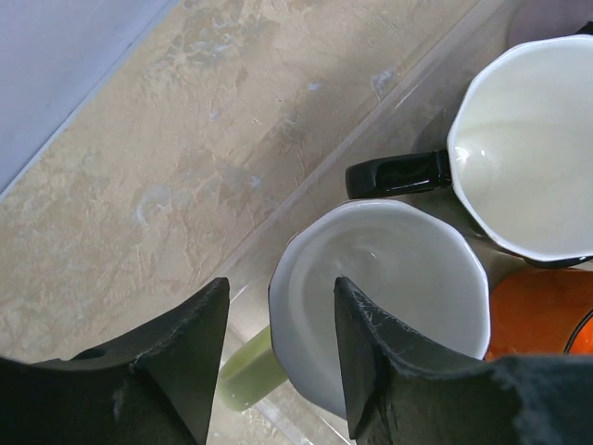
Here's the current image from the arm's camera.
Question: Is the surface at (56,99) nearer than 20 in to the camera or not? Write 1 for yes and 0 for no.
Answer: 1

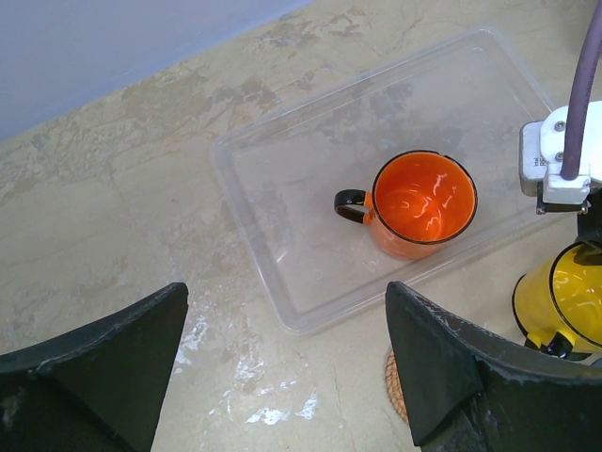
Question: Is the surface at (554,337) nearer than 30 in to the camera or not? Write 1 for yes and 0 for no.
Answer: 1

